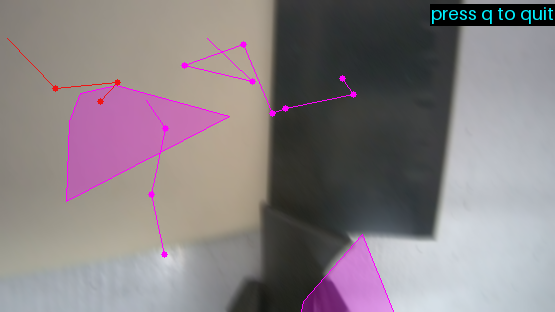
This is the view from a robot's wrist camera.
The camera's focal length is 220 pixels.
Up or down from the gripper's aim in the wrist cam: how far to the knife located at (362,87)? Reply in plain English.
In the gripper's frame, the knife located at (362,87) sits relative to its pointing line, up or down, at 6.7 centimeters up.
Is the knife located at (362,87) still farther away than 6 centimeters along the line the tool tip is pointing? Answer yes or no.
No
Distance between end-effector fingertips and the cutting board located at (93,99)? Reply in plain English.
The cutting board located at (93,99) sits 9.0 centimeters from the gripper's fingertips.
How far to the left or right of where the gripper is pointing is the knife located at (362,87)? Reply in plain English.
To be in line with the knife located at (362,87), the fingertips should slide 3.9 centimeters right.
